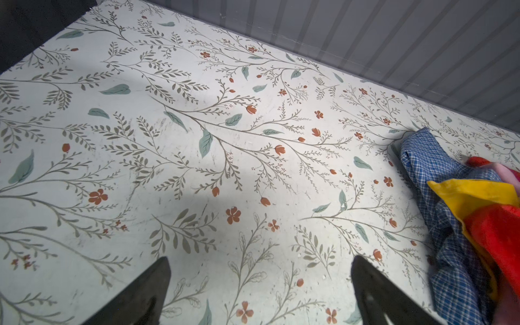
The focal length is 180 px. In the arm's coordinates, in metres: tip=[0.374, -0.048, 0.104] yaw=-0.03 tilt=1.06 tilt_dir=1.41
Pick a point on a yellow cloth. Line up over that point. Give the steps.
Yellow cloth: at (466, 195)
Spot straight below the gripper: (235, 277)
Offset right in the picture ≈ 0.259 m
Offset up in the picture ≈ 0.076 m
Picture right, in the arm's axes = (cos(yaw), sin(yaw)) = (cos(-0.03), sin(-0.03)) = (1.000, -0.030)
Picture up, in the arm's axes = (-sin(yaw), cos(yaw)) = (0.030, 1.000)
Move = offset right × picture right + offset up × picture up = 0.259 × (1.000, -0.030) + 0.076 × (0.030, 1.000) = (0.261, 0.068) m
Goal = tip + move = (0.374, -0.048) + (0.261, 0.068) = (0.635, 0.020) m
Distance to move = √(0.261² + 0.068²) = 0.270 m
Already lined up (within 0.02 m)? 0.270 ≥ 0.02, so no
